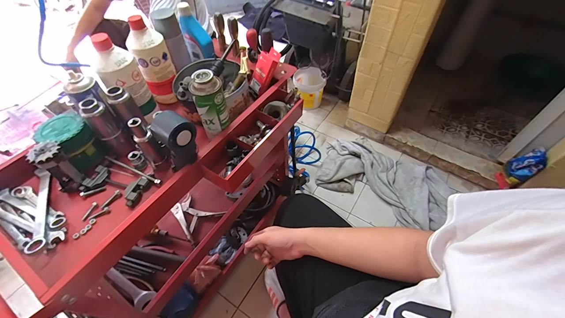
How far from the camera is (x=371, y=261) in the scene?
495 mm

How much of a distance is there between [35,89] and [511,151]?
2.886m

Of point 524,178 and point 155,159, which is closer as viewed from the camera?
point 155,159

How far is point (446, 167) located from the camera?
4.651 ft

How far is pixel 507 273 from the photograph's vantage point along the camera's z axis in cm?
20.9

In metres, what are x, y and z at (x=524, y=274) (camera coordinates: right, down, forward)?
(0.188, 0.090, 0.201)

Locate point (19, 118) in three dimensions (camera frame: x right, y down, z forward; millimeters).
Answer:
(-1559, -239, 1528)

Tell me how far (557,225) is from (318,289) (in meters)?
0.446

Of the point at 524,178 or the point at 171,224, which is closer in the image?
the point at 171,224

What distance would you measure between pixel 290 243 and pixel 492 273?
38.8 cm

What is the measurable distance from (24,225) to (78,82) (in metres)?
0.307

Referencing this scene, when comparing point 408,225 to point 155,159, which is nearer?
point 155,159

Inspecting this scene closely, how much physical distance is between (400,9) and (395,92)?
385mm

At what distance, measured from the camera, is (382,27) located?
111.0cm

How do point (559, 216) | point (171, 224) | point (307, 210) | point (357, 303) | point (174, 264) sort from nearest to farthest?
1. point (559, 216)
2. point (357, 303)
3. point (307, 210)
4. point (174, 264)
5. point (171, 224)

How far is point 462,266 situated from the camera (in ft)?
0.770

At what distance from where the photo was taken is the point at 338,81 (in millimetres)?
1663

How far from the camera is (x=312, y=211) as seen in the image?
66.7 cm

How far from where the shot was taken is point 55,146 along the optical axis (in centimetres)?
51.1

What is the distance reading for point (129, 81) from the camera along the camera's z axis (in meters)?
0.599

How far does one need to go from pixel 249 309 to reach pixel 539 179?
4.706 ft

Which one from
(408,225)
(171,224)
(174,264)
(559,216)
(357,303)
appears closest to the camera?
(559,216)

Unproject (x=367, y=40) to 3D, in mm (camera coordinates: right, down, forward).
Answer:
(385, -537, 1170)
